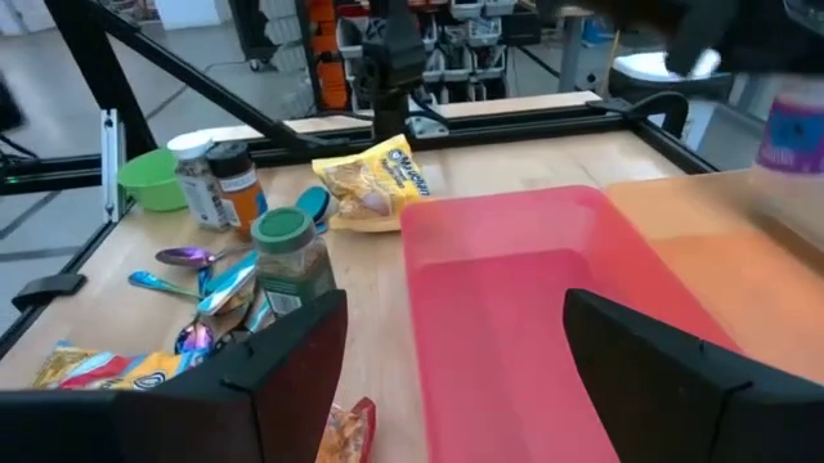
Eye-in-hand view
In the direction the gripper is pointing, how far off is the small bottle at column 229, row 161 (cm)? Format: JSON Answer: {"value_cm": 31.7}
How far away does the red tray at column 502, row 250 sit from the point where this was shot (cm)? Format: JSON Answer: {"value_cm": 41.7}
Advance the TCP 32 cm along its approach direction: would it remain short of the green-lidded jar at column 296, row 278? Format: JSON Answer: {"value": false}
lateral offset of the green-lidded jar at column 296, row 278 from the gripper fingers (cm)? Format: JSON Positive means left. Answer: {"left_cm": 9.7}
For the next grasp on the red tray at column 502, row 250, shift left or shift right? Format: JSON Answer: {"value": "right"}
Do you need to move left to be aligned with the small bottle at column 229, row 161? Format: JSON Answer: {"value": true}
